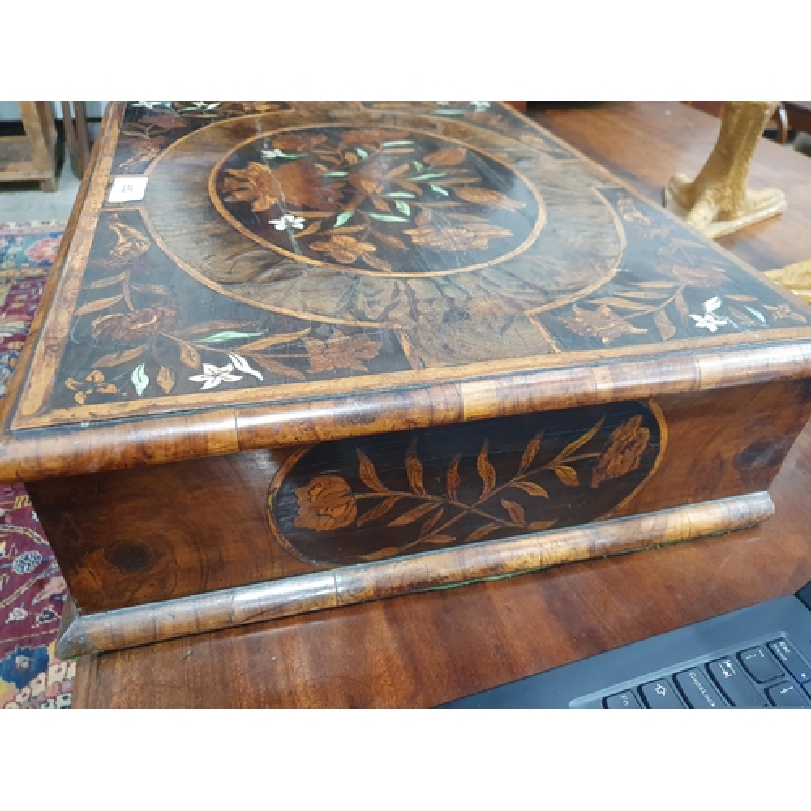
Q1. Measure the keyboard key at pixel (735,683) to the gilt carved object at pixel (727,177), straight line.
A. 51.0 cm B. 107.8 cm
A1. A.

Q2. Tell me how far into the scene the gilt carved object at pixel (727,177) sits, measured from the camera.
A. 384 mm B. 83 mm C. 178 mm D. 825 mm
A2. D.

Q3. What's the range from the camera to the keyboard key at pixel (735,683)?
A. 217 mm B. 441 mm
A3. B.

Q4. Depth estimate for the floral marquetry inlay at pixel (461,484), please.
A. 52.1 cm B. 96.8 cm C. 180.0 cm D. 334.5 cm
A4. A.

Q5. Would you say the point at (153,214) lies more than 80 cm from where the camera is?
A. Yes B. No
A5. B.

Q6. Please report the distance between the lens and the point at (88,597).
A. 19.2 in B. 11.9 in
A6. A.

